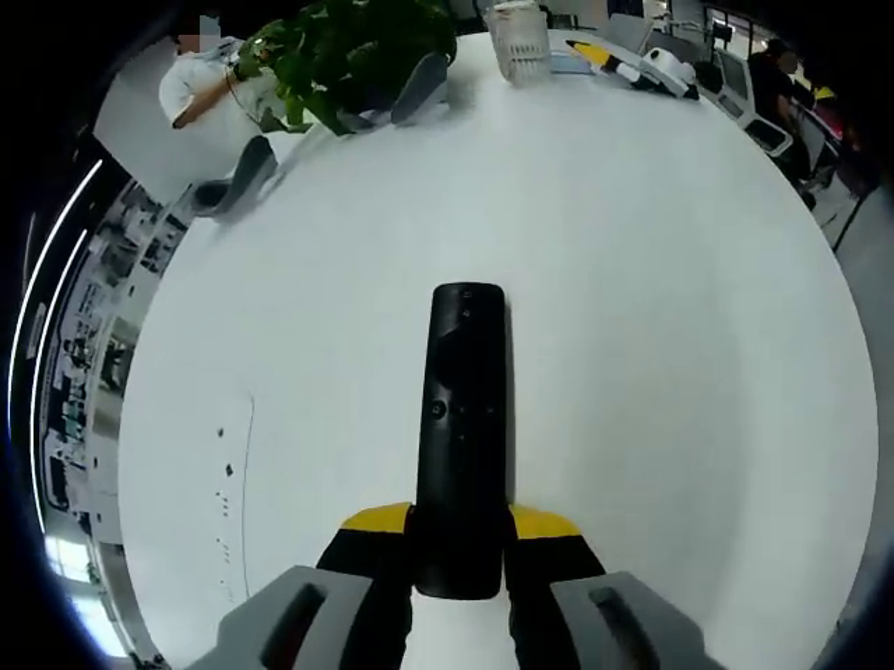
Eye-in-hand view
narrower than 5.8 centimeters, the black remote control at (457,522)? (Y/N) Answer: Y
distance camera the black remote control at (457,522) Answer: 9.8 centimeters
